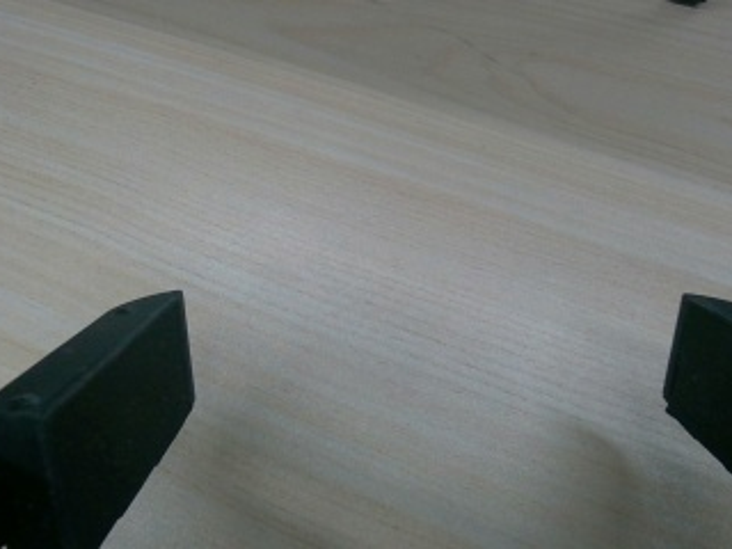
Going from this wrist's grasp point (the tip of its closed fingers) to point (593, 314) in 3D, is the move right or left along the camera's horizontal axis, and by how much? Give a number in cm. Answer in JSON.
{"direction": "right", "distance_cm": 6.4}

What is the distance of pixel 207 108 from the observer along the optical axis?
8.57 inches

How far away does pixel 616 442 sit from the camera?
0.142 metres

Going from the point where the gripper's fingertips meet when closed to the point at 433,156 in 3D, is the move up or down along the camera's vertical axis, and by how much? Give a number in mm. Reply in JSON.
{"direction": "up", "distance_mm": 54}

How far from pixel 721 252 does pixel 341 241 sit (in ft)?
0.448

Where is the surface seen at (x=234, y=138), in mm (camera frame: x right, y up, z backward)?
(-54, 57, -208)

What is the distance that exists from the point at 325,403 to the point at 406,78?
0.156m

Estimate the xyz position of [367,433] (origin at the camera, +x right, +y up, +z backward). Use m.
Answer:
(0.000, -0.046, -0.144)

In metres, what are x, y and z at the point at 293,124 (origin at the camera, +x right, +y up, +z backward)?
(-0.030, 0.064, -0.212)

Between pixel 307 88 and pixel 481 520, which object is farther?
pixel 307 88

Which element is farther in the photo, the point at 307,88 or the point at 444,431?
the point at 307,88

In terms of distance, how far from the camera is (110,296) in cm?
16.9

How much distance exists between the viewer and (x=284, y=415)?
14.7 cm

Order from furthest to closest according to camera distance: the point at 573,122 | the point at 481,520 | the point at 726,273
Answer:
the point at 573,122 > the point at 726,273 > the point at 481,520

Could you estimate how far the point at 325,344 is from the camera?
6.26 inches

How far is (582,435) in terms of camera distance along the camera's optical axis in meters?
0.143

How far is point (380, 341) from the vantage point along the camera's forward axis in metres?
0.159

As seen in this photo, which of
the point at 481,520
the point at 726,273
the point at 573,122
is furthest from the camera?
the point at 573,122

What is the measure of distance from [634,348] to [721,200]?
0.258ft

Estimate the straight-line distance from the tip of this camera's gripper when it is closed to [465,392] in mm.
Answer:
52

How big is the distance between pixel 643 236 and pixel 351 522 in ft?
0.459

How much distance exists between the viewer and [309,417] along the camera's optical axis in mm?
147

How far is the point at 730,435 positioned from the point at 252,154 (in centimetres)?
17.8

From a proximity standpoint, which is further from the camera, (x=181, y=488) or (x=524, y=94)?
(x=524, y=94)

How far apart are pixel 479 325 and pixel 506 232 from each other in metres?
0.040

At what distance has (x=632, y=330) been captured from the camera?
16.0 centimetres

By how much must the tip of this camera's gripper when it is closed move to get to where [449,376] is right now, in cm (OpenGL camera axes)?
(1.4, -2.5, -4.1)
